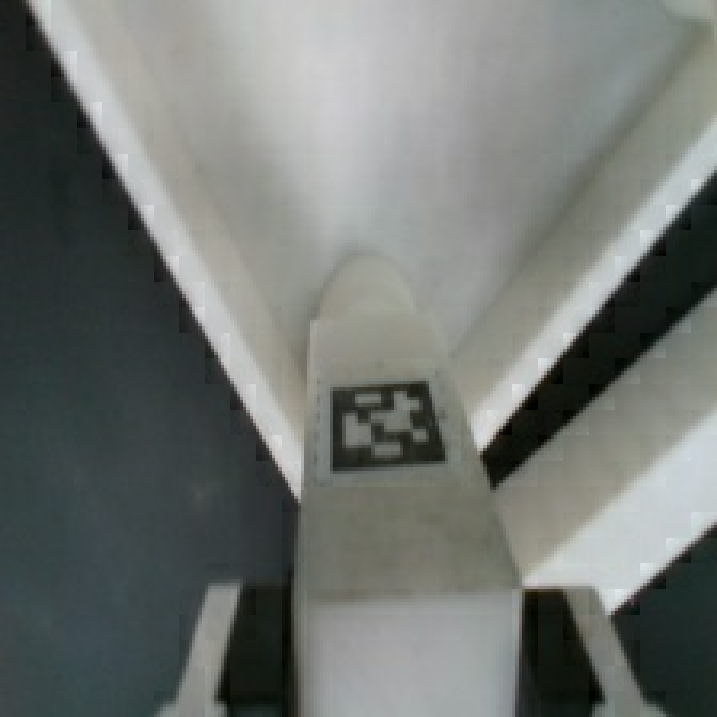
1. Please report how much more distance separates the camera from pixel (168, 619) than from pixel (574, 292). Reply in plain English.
Approximately 44 mm.
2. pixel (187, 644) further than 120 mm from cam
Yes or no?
yes
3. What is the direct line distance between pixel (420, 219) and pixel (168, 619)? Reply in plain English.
Around 115 mm.
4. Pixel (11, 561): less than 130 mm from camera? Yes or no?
no
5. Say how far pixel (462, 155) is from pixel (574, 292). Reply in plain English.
39 mm
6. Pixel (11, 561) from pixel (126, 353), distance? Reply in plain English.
Approximately 60 mm.
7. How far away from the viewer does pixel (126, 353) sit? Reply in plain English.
Maybe 156 mm.
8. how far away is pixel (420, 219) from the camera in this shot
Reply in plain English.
151 mm, roughly.
